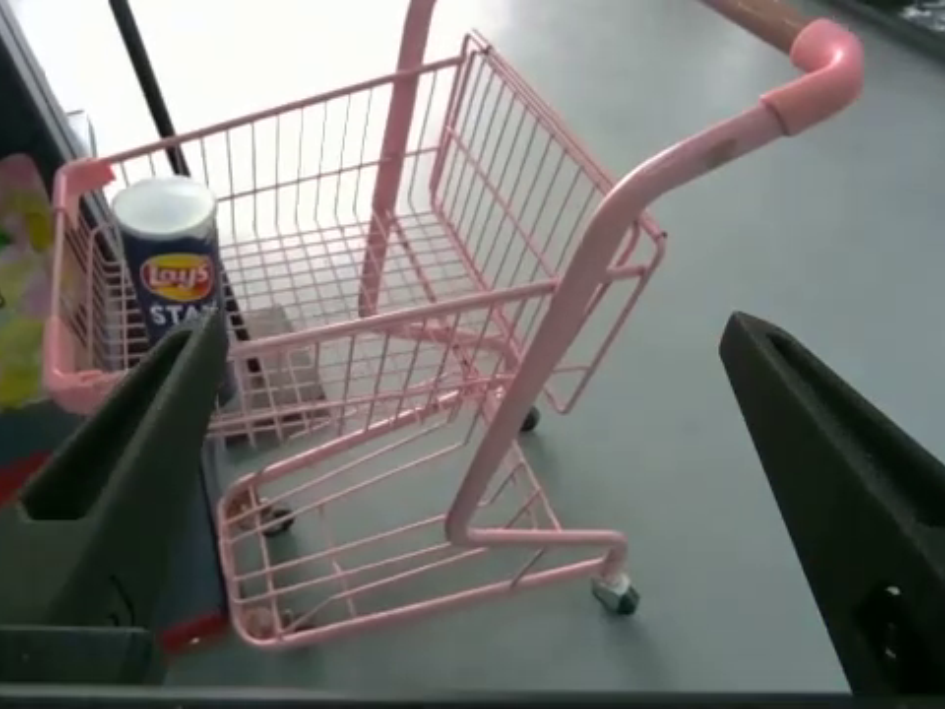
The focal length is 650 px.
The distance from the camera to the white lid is 437 millimeters.
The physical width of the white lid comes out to 66 millimeters.
